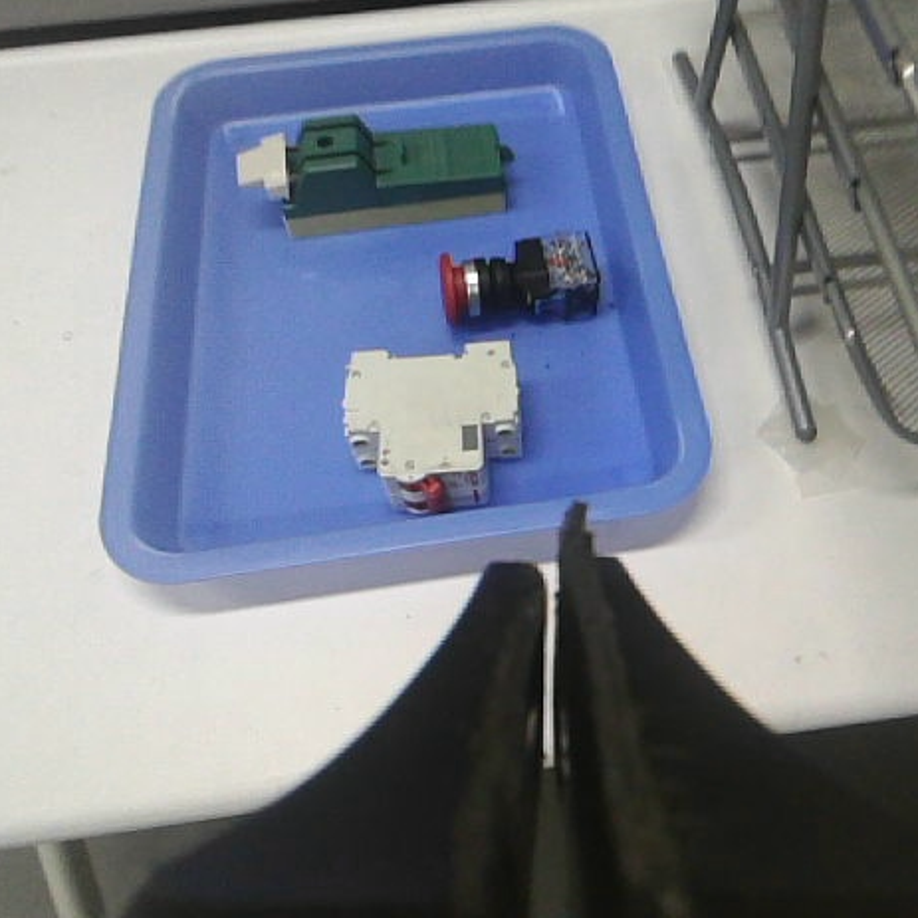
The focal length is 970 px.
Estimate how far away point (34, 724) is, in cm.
39.6
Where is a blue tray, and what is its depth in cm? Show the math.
Position in the image: (234, 476)
Endpoints: (124, 340), (666, 284)
Span in pixels = √((666 − 124)² + (340 − 284)²) = 545 px
Real span ≈ 25.8 cm
Depth = focal length × real span / span in pixels = 970 × 25.8 / 545 = 45.9 cm
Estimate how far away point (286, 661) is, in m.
0.404
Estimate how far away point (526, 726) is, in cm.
8.9
